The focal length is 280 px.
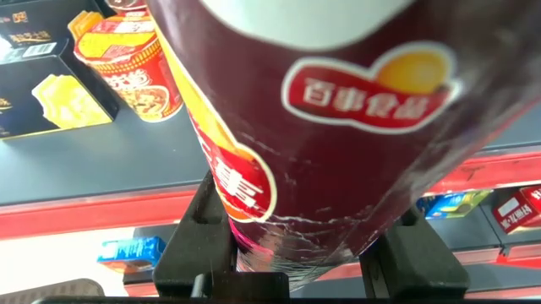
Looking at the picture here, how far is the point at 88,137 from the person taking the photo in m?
0.363

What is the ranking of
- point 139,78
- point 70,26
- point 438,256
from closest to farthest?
point 438,256 → point 139,78 → point 70,26

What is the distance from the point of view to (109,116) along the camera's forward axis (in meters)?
0.369

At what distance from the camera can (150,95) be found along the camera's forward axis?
0.330m

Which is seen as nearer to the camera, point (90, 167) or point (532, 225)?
point (90, 167)

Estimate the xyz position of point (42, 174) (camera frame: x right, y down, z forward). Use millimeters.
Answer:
(-273, 21, 331)

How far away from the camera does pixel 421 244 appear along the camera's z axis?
0.075 m

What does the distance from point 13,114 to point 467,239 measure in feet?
2.925

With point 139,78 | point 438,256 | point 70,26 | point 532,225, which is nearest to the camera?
point 438,256

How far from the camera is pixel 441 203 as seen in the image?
62.2cm

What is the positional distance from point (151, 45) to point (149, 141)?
0.118 meters

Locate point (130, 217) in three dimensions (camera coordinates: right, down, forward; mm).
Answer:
(-158, 69, 315)

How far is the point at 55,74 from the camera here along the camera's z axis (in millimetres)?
319

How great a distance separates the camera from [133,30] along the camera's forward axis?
30.5 cm

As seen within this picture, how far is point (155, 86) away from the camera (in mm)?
324

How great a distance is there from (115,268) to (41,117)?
1.329 feet

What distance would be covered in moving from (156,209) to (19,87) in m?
0.225

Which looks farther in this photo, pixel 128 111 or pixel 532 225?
pixel 532 225

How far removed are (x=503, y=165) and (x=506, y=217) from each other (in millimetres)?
498

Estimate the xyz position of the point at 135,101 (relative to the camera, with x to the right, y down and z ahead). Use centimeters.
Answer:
(-16.2, -6.7, 33.6)

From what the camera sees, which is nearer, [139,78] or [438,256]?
[438,256]

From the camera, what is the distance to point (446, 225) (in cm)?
67.0

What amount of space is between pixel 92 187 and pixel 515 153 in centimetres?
45.3
